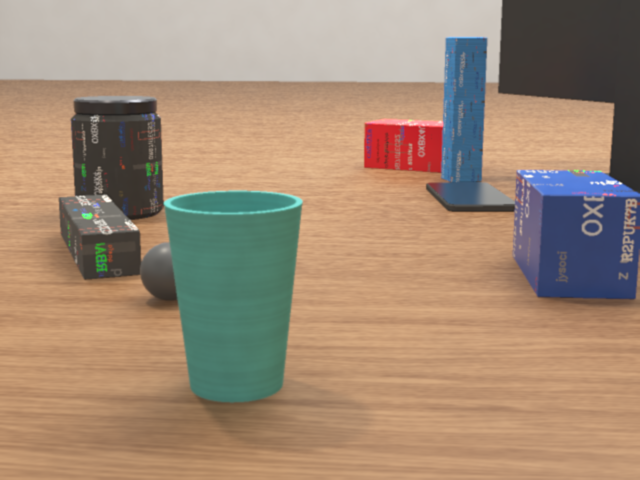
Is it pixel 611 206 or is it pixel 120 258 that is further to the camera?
pixel 120 258

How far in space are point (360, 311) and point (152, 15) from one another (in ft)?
13.015

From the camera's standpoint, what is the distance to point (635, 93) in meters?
1.030

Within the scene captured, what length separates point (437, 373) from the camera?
486 millimetres

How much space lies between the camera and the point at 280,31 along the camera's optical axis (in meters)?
4.288

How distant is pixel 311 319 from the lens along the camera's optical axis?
58.1 cm

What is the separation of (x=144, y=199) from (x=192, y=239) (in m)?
0.495

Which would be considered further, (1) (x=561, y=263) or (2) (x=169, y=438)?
(1) (x=561, y=263)

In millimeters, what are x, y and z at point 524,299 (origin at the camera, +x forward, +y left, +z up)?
(629, -142, -41)

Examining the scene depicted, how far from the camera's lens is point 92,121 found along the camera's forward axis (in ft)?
2.880

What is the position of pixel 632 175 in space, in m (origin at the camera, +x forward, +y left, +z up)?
(1.045, -0.360, 0.074)

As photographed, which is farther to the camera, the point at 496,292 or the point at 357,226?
the point at 357,226

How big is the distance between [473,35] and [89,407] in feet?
13.164

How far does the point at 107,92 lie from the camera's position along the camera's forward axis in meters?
3.282

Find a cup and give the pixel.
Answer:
(234, 288)

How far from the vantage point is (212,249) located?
16.63 inches

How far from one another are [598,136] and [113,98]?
1132mm

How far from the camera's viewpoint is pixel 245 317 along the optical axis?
1.421 feet
